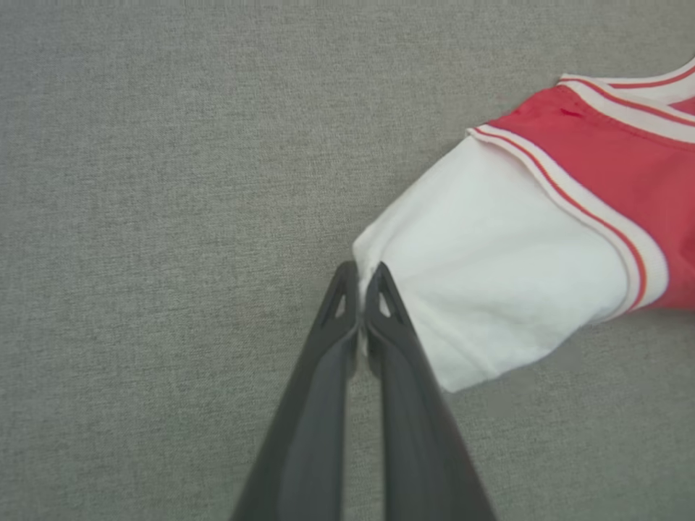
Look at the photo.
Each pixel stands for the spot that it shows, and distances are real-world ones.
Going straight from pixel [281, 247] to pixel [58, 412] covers 0.120 m.
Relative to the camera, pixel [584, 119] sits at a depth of 0.197 m.
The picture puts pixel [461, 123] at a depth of 0.195 m.
